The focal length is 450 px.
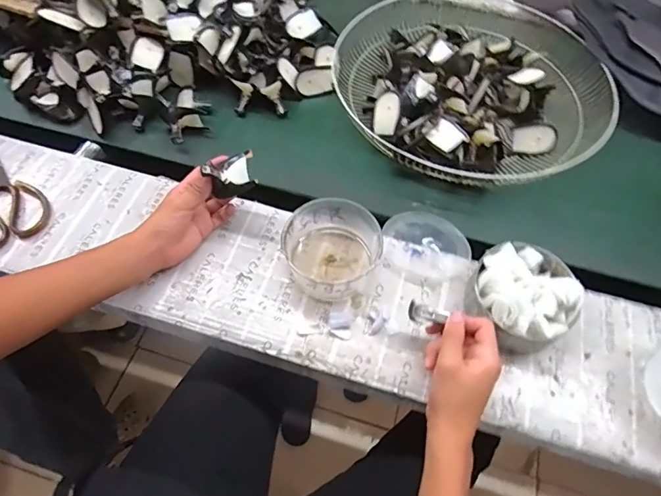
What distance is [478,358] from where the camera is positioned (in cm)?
45.7

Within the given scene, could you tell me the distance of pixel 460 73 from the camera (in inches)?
27.34

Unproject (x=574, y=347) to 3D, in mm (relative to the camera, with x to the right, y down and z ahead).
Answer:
(287, 117, 529)

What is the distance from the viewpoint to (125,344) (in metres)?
1.428

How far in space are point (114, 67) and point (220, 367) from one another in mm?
778

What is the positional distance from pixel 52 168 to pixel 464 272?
61.2 centimetres

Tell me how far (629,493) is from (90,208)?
141.9cm

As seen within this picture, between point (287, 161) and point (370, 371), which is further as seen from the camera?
point (287, 161)

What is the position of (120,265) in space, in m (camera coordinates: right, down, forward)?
(-0.242, 0.020, 0.517)

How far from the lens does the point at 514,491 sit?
3.863 ft

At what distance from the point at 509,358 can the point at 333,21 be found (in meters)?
0.737

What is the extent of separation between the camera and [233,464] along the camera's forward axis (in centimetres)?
52.6

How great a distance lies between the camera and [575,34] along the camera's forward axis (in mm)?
796

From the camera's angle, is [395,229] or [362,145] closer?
[395,229]

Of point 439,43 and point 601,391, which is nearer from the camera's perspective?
point 601,391

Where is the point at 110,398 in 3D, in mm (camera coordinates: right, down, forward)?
(-658, 450, 1347)

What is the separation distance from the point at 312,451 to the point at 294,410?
131 mm

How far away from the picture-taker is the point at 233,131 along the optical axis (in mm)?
748

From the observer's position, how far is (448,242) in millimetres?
608

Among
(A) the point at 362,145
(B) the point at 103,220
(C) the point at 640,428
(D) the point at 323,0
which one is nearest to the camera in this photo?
(C) the point at 640,428

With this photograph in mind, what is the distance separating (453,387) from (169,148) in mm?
544

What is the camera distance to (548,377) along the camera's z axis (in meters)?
0.516

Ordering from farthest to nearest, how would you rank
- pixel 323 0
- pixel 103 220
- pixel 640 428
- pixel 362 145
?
1. pixel 323 0
2. pixel 362 145
3. pixel 103 220
4. pixel 640 428
